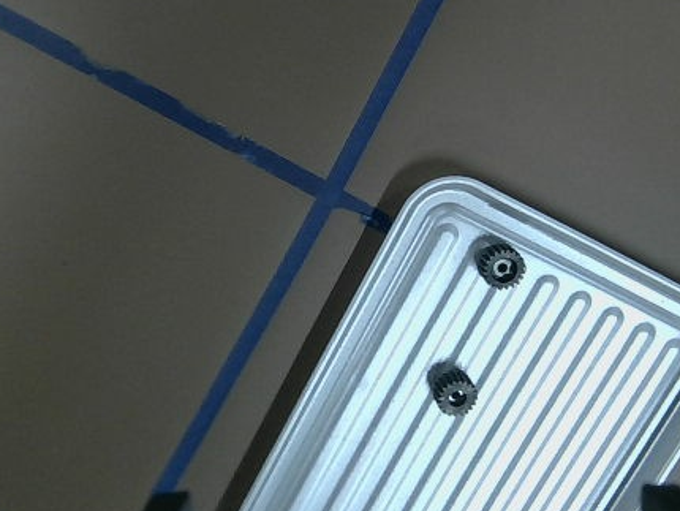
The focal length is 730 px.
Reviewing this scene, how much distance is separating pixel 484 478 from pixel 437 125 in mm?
189

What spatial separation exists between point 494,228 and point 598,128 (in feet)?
0.229

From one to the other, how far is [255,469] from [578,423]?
172mm

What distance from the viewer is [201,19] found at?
334mm

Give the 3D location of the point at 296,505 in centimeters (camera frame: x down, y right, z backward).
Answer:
(13.3, -2.3, -39.3)

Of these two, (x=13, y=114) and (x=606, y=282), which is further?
(x=606, y=282)

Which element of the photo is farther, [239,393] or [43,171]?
[239,393]

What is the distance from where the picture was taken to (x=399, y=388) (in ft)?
1.238

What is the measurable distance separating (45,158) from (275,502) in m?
0.209

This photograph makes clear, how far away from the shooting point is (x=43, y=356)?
1.220 ft

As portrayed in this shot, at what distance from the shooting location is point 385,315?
1.206ft

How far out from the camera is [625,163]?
355mm

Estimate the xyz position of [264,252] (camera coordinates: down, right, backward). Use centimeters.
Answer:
(-0.2, -3.7, -36.1)

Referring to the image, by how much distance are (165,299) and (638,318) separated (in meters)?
0.240

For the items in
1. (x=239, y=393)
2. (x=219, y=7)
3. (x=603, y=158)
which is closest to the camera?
(x=219, y=7)

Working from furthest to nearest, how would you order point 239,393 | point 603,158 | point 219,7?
point 239,393 > point 603,158 > point 219,7

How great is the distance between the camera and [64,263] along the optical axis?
360 millimetres

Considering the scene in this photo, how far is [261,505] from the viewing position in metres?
0.391

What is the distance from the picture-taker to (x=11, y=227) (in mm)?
355

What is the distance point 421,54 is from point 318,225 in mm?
95

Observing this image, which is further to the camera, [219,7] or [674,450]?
[674,450]

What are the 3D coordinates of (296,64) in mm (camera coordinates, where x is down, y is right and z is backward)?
(-89, -20, -340)

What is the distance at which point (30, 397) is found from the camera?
37.7cm
